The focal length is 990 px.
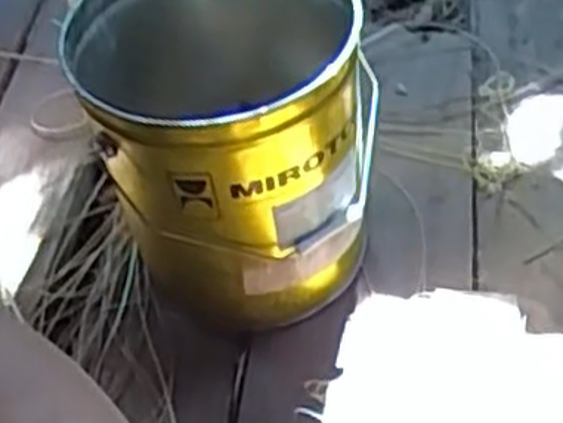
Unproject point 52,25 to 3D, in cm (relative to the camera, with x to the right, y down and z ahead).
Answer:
(-33.4, -27.2, 150.2)

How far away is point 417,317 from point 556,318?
166 millimetres

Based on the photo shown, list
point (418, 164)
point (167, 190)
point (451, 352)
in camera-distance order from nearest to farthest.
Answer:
point (167, 190) < point (451, 352) < point (418, 164)

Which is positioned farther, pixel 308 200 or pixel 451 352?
pixel 451 352

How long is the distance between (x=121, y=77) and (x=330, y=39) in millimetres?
235

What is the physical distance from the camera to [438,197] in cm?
127.8

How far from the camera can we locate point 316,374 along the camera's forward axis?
1098 mm

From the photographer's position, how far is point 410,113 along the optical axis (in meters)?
1.40

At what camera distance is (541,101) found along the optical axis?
1402 mm

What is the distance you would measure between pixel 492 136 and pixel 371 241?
0.27 m

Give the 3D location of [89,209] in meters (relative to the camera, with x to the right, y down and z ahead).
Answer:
(-0.245, -0.003, 1.306)

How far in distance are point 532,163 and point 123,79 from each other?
1.852 feet

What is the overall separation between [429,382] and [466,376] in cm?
4.2

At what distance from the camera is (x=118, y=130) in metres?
0.94

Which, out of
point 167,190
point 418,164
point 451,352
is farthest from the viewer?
point 418,164

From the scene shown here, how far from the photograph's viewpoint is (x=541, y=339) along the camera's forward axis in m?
1.13

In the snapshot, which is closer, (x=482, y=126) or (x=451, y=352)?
(x=451, y=352)

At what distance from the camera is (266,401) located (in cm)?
112.0

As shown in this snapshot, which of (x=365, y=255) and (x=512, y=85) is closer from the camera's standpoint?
(x=365, y=255)

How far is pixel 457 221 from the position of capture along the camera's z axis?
1.25m

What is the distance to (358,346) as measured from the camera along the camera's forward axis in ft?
3.69

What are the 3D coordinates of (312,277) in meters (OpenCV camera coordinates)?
(0.035, 0.074, 1.120)

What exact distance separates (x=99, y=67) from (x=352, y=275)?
1.213 feet
